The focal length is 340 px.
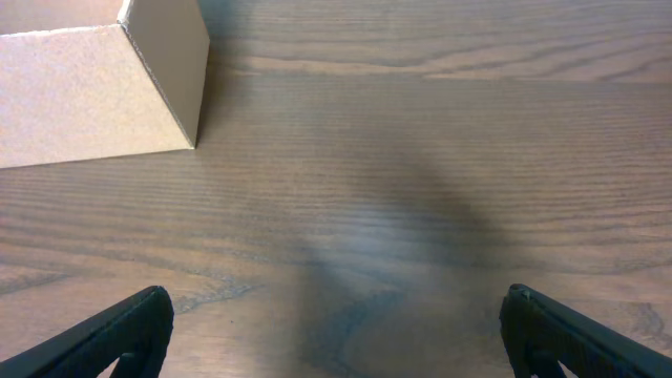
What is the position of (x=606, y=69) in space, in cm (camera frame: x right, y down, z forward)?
(23.0, -9.9, 28.3)

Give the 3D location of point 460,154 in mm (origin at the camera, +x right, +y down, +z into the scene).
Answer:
(90, -23, 239)

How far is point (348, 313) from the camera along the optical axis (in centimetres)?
18.4

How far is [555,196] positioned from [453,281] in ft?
0.309

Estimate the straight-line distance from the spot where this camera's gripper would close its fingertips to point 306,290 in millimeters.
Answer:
100

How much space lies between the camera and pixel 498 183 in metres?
0.226

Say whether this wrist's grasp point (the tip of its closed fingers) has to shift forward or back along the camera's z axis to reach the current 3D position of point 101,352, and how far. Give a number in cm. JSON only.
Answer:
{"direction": "back", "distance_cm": 2.6}

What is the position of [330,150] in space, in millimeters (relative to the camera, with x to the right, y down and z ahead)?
(-2, -26, 245)

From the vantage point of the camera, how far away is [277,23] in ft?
1.089

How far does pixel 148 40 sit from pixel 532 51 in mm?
303

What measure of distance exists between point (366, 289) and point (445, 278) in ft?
0.148

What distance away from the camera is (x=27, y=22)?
0.546 ft

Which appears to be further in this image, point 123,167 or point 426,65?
point 426,65

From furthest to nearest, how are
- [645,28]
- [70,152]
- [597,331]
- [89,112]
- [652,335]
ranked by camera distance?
1. [645,28]
2. [70,152]
3. [89,112]
4. [652,335]
5. [597,331]

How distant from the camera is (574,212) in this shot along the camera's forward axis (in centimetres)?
21.3

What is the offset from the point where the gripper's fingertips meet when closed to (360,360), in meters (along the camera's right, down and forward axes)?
(0.014, 0.053, 0.077)

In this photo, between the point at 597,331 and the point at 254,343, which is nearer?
the point at 597,331

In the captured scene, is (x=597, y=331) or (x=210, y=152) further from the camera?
(x=210, y=152)

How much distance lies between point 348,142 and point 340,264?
9.2 centimetres

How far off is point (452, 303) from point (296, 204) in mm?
109

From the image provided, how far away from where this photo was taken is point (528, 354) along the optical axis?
81mm

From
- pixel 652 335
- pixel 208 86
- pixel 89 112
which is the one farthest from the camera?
pixel 208 86

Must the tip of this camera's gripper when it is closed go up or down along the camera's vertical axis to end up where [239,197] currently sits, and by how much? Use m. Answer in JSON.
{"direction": "up", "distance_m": 0.028}

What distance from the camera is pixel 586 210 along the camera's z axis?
0.699 ft

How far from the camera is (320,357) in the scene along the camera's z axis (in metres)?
0.173

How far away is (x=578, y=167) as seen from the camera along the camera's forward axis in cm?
23.1

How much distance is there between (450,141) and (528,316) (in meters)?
0.182
